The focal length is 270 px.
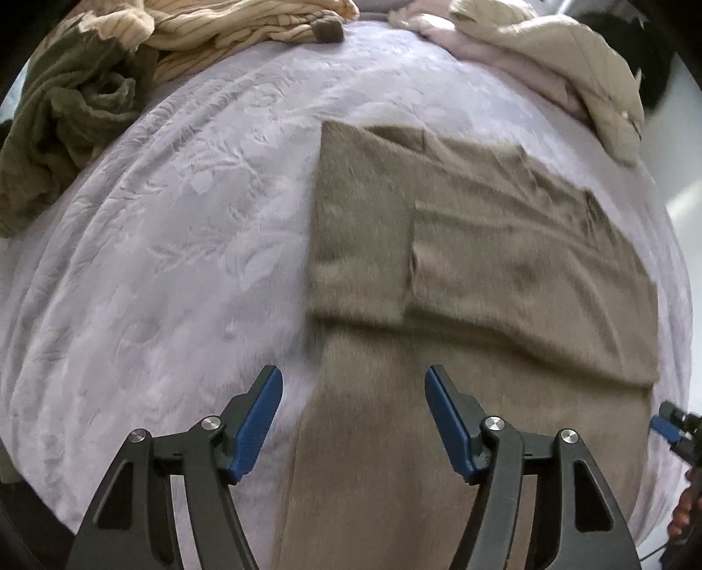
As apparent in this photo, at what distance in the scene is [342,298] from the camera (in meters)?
0.145

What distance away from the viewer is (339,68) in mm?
234

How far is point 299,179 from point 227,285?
0.091 meters

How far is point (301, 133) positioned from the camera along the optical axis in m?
0.193

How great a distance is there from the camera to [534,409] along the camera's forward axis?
13.7 centimetres

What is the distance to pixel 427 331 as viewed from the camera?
0.145 m

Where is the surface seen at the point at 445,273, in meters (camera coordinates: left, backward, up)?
(-0.053, -0.152, 0.015)

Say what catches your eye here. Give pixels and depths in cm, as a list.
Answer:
- part-folded tan garment [461,272]: 15.4 cm
- taupe garment [482,262]: 15.9 cm

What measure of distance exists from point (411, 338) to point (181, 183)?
201mm

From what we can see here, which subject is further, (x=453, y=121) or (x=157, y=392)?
(x=453, y=121)

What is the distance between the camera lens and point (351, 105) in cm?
21.2

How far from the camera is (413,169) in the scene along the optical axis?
17.9cm

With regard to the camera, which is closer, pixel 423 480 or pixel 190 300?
pixel 423 480

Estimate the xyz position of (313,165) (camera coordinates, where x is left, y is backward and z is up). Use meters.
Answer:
(0.030, -0.186, 0.101)

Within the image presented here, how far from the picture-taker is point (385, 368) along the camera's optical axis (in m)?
0.138

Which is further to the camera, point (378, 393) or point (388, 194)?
point (388, 194)

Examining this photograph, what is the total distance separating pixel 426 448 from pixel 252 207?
18.3cm
